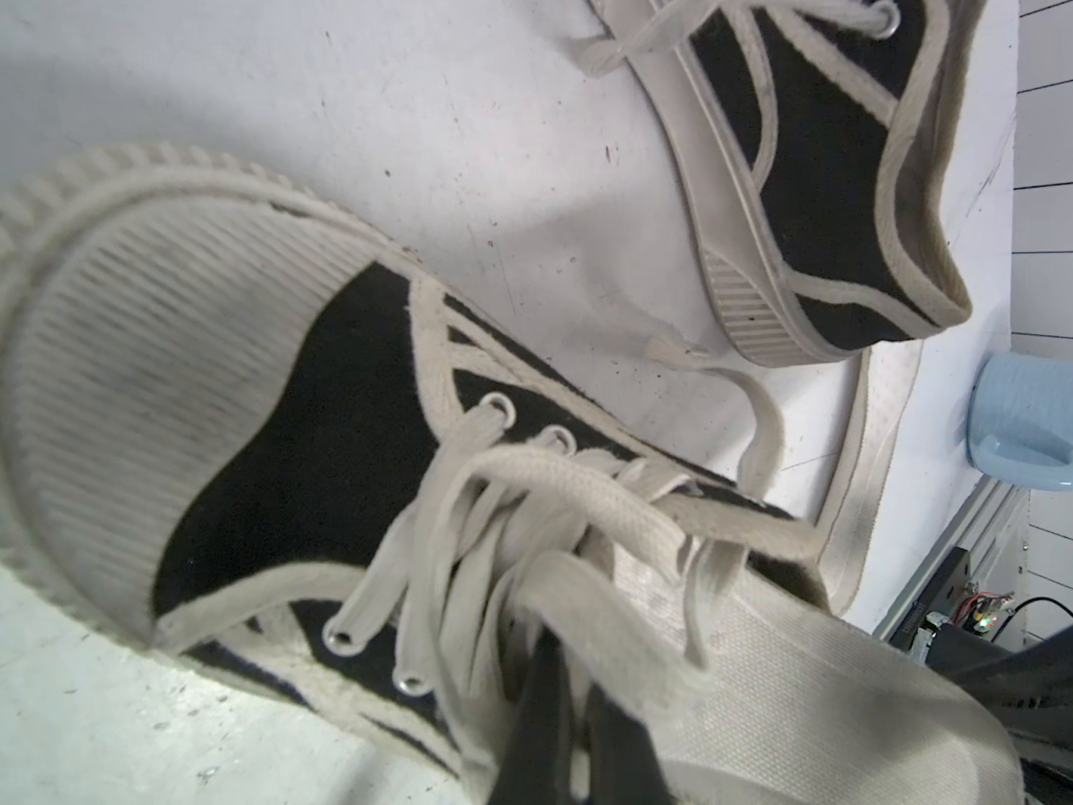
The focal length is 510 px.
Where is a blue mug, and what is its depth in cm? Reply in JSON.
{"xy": [1052, 413], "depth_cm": 38.0}
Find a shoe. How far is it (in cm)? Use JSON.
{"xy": [795, 54], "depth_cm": 13.5}
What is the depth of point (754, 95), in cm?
14.6
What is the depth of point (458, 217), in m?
0.146
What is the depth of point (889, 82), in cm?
13.1
